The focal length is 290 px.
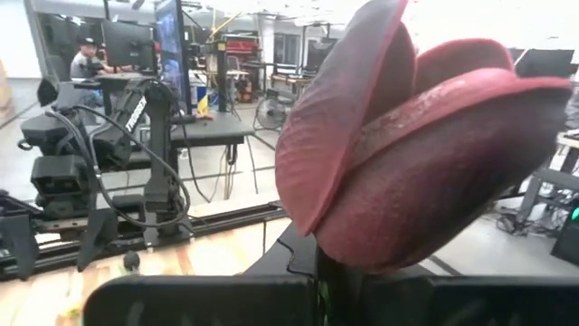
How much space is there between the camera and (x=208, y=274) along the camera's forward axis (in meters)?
0.69

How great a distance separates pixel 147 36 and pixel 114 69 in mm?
507

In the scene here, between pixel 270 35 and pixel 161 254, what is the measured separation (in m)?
4.91

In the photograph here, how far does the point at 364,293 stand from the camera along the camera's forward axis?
6.2cm

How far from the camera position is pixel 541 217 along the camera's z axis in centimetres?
268.7

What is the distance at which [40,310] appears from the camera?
1.880 feet

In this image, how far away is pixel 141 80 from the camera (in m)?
0.63

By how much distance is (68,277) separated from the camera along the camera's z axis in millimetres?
653

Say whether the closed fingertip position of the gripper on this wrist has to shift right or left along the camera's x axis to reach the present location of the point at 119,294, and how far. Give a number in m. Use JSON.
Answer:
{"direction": "left", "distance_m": 0.031}

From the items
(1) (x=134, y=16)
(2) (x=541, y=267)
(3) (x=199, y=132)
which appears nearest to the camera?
(3) (x=199, y=132)

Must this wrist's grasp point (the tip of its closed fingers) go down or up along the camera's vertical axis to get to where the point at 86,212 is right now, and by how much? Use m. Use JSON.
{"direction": "down", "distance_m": 0.044}

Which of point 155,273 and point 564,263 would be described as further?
point 564,263

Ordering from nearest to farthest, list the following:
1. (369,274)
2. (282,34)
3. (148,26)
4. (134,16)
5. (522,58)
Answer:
1. (369,274)
2. (522,58)
3. (148,26)
4. (134,16)
5. (282,34)

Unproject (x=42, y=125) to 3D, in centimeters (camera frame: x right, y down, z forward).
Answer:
(-32.9, -5.2, 38.5)

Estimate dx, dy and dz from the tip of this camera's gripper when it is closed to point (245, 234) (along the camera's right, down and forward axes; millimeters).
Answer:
(-140, 185, 740)

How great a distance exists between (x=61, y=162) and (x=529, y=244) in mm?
3084

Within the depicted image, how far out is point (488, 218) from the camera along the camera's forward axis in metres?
2.71

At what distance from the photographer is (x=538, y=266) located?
2.12 metres

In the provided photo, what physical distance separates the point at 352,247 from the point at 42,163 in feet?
1.44

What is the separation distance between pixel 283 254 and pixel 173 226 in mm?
806

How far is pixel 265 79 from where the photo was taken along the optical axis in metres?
5.33

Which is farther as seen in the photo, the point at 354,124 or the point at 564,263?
the point at 564,263

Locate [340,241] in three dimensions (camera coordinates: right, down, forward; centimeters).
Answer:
(1.1, 1.7, 6.6)

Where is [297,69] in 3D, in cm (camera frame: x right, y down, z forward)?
(12.0, -166.9, 515.5)

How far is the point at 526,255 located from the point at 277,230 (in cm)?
233.9

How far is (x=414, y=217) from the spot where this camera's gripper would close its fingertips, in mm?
52

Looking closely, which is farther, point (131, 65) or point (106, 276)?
point (131, 65)
